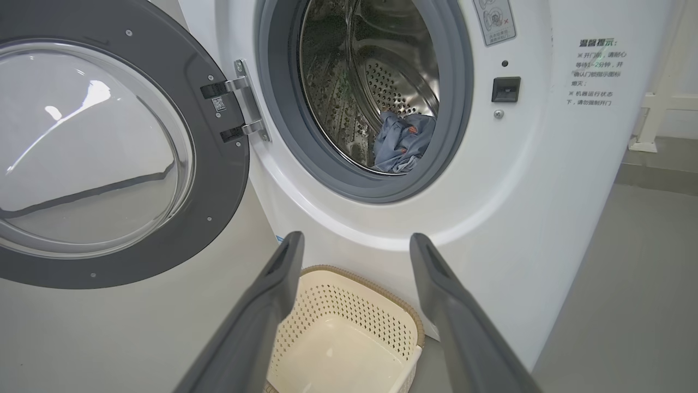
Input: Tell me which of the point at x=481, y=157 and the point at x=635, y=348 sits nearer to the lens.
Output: That would be the point at x=481, y=157.
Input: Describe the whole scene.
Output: A white front-loading washing machine stands with its round door swung open to the left, and a bluish-grey cloth lies in its metal drum. An empty cream-coloured basket with small holes sits below the opening. Two dark gripper fingers reach in from the bottom of the view.
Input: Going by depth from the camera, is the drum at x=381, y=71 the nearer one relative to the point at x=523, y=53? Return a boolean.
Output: false
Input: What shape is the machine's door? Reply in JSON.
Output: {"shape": "round"}
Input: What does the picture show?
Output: A gripper in front of an open washing machine with a cloth inside and an empty basket below.
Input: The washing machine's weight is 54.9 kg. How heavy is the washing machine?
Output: The washing machine weighs 54.9 kg.
